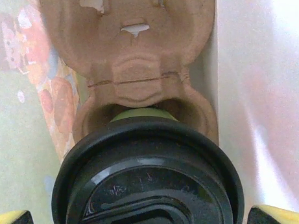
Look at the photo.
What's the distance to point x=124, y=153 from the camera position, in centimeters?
10.0 centimeters.
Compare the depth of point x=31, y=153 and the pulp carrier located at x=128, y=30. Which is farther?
The pulp carrier located at x=128, y=30 sits farther back.
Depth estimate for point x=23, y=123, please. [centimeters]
Looks like 12.1 centimeters.
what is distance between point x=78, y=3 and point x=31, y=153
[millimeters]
It's about 102 millimeters.
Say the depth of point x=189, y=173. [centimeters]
Its depth is about 9.8 centimeters.
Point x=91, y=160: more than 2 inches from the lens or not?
Yep
